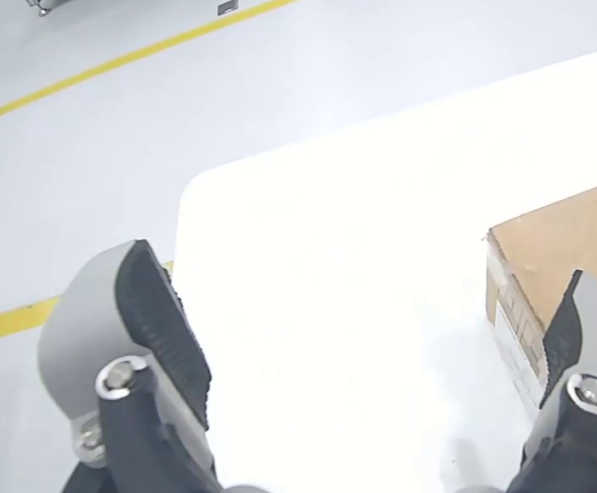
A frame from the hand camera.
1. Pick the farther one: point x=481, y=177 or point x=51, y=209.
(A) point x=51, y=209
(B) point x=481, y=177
A
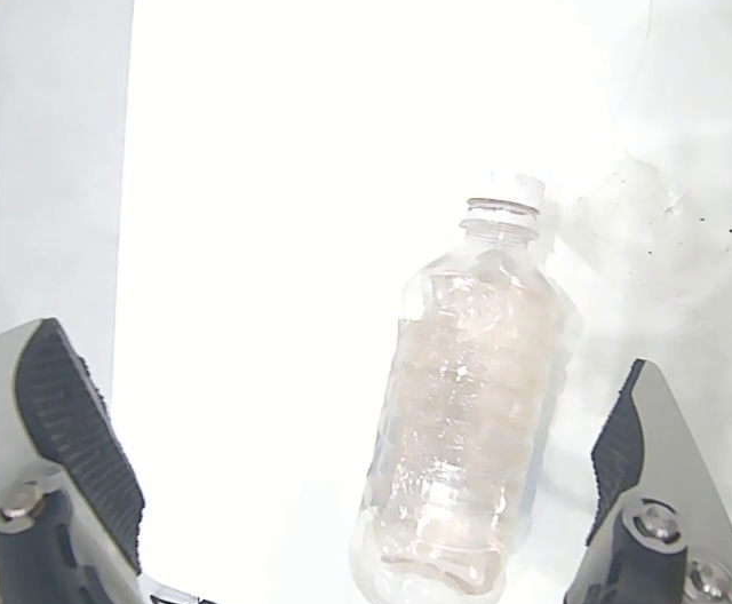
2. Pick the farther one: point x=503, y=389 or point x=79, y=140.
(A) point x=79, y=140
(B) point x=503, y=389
A
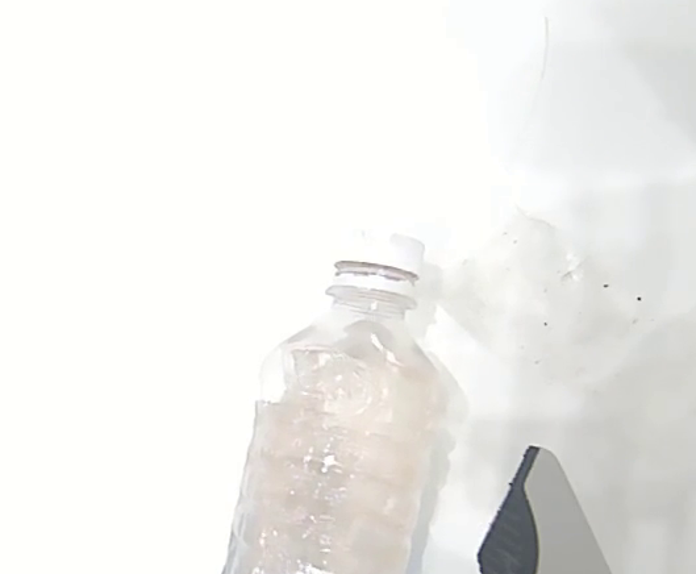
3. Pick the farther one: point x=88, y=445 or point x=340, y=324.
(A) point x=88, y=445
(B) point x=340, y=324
A
